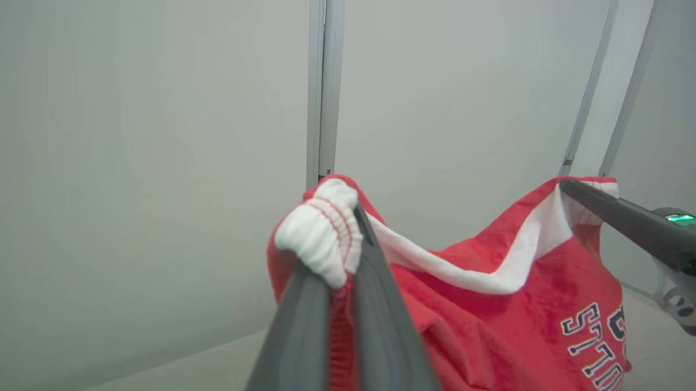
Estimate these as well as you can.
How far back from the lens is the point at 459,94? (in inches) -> Somewhere near 27 in.
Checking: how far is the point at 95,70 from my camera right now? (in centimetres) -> 37 cm, roughly.
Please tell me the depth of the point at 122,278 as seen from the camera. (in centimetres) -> 48 cm, roughly.
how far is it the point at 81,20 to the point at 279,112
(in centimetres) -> They're about 30 cm apart.
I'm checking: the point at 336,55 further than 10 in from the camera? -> yep
